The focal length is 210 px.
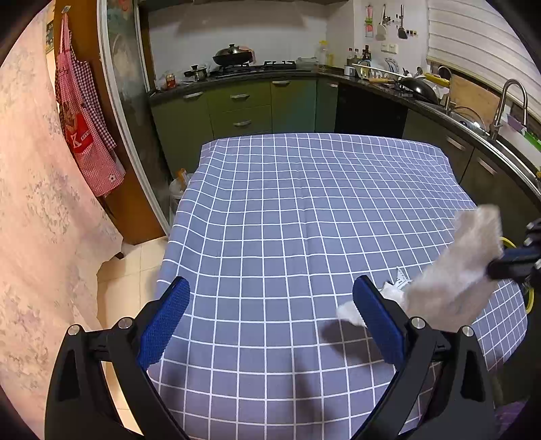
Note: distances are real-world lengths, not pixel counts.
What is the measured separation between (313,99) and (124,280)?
1.90 meters

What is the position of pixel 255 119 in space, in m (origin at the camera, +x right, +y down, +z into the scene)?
(-0.093, -0.796, 1.466)

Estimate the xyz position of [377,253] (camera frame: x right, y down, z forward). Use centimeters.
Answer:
(14.6, 4.1, 24.8)

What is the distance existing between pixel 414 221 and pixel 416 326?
28.8cm

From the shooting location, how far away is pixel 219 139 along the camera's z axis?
463 millimetres

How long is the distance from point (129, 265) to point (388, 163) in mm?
1386

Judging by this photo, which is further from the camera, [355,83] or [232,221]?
[355,83]

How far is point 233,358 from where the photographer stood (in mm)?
172

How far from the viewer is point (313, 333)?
7.36 inches

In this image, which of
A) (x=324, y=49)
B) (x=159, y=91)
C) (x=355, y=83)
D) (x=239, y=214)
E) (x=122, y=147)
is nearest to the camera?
(x=239, y=214)

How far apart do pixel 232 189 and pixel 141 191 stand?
85.9 centimetres

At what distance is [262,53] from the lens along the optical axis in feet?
4.86

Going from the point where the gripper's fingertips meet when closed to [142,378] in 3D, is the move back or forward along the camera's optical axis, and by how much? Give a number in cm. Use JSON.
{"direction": "back", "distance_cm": 9.0}

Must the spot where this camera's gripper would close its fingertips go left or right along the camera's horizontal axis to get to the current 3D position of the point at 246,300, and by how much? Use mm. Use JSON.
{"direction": "left", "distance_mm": 23}

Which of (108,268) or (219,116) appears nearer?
(108,268)

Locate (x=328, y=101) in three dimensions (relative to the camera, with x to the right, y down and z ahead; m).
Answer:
(0.467, -0.928, 1.348)

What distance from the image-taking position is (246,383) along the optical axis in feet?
0.50

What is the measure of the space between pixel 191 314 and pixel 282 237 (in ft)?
0.50

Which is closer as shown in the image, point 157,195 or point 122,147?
point 122,147

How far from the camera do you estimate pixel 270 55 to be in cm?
151.3

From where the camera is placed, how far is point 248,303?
8.45 inches

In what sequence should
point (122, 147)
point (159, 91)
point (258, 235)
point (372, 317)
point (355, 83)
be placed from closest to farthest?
1. point (372, 317)
2. point (258, 235)
3. point (122, 147)
4. point (355, 83)
5. point (159, 91)

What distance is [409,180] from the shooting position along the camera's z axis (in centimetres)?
36.0

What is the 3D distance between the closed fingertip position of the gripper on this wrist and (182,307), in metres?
0.06

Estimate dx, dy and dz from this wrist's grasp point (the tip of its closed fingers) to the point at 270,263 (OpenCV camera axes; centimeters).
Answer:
(0.4, 1.5, 11.9)

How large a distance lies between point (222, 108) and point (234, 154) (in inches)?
45.47

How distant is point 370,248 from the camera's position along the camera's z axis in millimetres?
255
